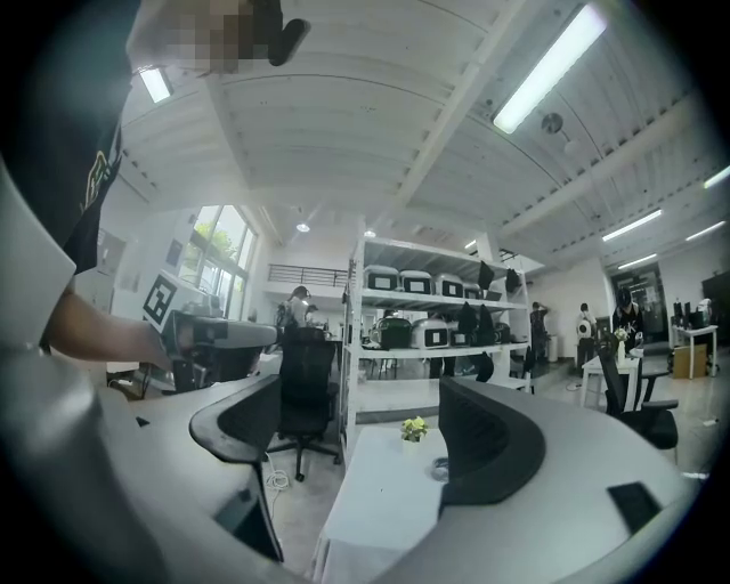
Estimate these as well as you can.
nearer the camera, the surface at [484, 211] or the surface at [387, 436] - The surface at [387, 436]
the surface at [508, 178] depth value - 4.7ft
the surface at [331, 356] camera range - 5.0ft
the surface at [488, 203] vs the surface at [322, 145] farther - The surface at [488, 203]
